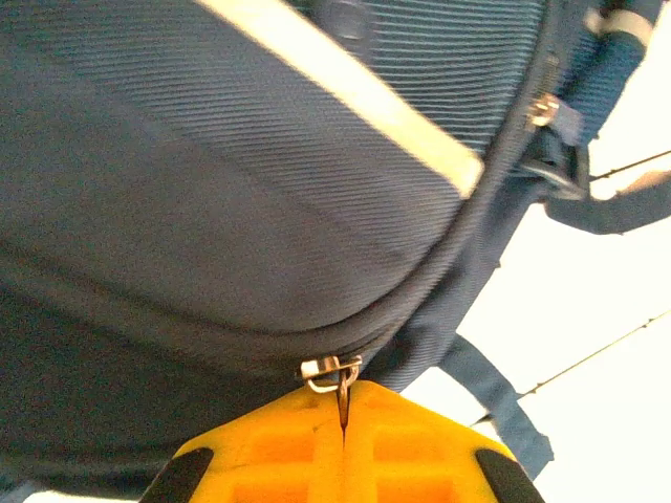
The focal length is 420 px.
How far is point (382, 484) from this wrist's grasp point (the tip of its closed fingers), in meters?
0.037

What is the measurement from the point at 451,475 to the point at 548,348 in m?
0.206

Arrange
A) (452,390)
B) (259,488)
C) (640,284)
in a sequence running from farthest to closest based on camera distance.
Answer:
(640,284) > (452,390) > (259,488)

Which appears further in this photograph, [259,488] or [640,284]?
[640,284]

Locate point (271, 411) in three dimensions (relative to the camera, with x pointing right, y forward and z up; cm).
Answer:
(-1.2, 7.7, -2.9)

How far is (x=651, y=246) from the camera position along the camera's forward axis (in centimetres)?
26.7

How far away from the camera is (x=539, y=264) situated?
23.3 cm

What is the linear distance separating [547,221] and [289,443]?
216 mm

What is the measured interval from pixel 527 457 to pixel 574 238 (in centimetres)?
12.8

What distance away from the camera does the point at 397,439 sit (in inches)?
2.83

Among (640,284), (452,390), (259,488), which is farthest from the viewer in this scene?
(640,284)

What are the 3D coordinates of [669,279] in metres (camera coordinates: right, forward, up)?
(0.223, 0.272, -0.017)

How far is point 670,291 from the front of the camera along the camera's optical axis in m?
0.272

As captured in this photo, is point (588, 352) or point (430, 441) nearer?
point (430, 441)

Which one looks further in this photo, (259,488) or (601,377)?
(601,377)

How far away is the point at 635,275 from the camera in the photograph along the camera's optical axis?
0.856 ft

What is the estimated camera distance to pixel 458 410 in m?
0.212

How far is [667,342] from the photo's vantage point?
0.884 ft

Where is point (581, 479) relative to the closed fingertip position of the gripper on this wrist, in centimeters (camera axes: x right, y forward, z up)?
(14.4, 14.7, -9.8)

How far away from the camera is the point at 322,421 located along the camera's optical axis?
73 millimetres

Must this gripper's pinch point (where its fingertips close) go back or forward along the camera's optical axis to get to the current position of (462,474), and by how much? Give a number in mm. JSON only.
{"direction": "back", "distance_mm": 36}

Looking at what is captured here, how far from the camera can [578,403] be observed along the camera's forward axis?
241 millimetres

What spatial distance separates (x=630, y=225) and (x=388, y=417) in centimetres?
26.2

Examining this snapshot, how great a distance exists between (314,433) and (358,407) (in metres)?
0.012

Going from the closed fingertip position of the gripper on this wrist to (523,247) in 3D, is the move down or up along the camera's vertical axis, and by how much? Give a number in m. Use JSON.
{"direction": "up", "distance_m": 0.038}

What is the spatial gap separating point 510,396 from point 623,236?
0.421 feet

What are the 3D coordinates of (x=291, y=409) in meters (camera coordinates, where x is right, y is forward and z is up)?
(-0.008, 0.078, -0.029)
